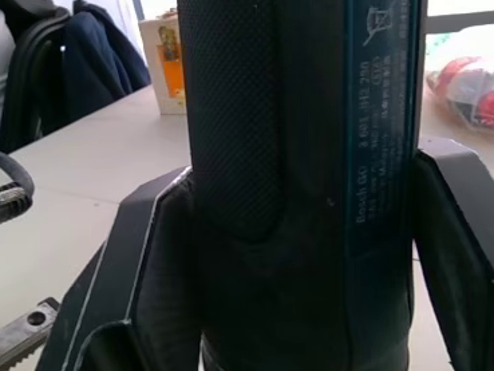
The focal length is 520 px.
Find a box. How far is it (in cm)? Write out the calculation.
Pixel: (162, 44)
Endpoints: (158, 18), (170, 112)
Apparent span = √((170 − 158)² + (112 − 18)²) = 95 px
Real span ≈ 12.3 cm
Depth = focal length × real span ÷ apparent span = 520 × 12.3 ÷ 95 = 67.3 cm
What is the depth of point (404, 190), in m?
0.08
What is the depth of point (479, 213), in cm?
6.5
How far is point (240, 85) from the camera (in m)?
0.07
